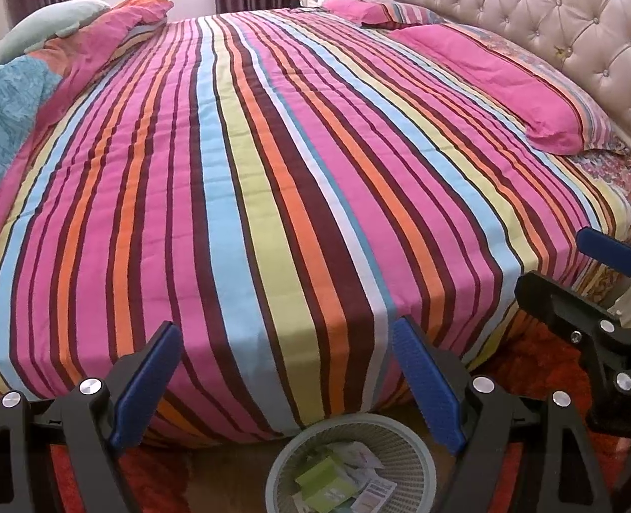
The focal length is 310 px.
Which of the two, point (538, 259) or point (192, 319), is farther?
point (538, 259)

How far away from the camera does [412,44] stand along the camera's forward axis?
2.473ft

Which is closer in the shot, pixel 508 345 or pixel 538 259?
pixel 538 259

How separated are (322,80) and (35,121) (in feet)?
1.837

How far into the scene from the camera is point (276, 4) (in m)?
2.015

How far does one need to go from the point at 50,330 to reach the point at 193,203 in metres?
0.195

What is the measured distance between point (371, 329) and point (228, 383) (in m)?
0.129

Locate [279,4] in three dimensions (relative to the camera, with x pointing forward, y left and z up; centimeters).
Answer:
(202.2, 25.4, 219.3)

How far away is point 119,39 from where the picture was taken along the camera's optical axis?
1.893ft

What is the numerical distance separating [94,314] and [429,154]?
16.61 inches

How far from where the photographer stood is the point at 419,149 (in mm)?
378

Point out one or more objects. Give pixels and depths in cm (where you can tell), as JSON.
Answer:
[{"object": "pale green mesh waste basket", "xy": [417, 467]}, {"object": "tufted headboard", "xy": [562, 10]}, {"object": "red rug", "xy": [166, 477]}, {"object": "striped cover", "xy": [266, 181], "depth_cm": 31.8}]

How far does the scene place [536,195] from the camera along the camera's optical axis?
346mm

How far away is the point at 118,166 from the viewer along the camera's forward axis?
1.071ft

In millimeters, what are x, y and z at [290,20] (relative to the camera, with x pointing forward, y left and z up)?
(936, 73, 910)

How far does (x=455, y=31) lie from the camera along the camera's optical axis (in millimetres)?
678

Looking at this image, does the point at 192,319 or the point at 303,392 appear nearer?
the point at 192,319

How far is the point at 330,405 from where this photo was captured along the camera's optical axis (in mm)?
337
